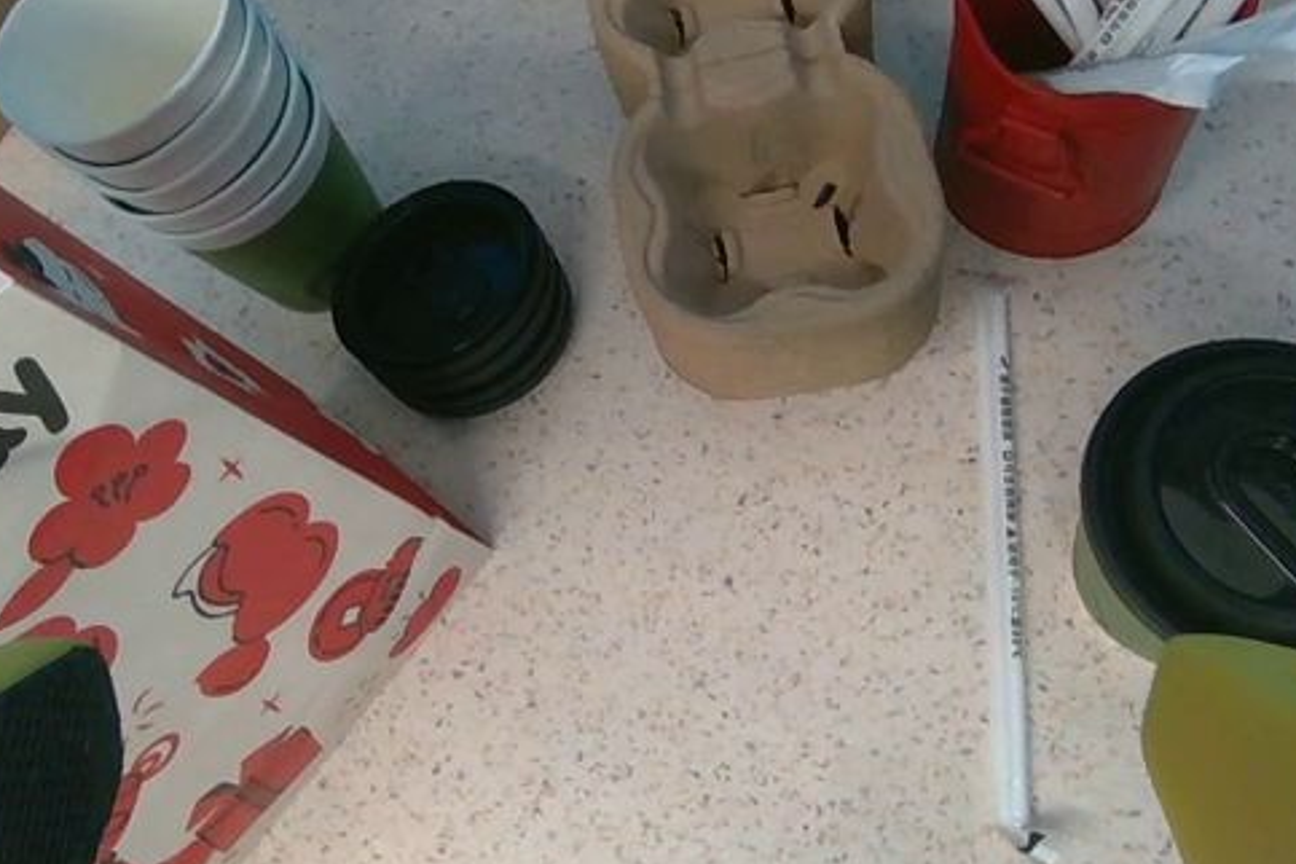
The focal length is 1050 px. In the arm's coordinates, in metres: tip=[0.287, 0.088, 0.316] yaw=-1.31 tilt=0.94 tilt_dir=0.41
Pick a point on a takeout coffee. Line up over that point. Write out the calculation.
Takeout coffee: pixel (1270, 500)
Spot straight below the gripper: (801, 787)
Gap right in the image ~ 0.128 m
Gap up in the image ~ 0.059 m
Image right, in the arm's axes = (cos(yaw), sin(yaw)) = (cos(-1.31), sin(-1.31)) = (0.258, -0.966)
Image up, in the arm's axes = (-sin(yaw), cos(yaw)) = (0.966, 0.258)
Move = gap right * image right + gap up * image up = 0.128 * (0.258, -0.966) + 0.059 * (0.966, 0.258) = (0.090, -0.108) m
New position = tip + move = (0.287, 0.088) + (0.090, -0.108) = (0.377, -0.020) m
Distance to move = sqrt(0.090**2 + (-0.108)**2) = 0.141 m
Lined up before the move (within 0.02 m)? 0.141 >= 0.02, so no
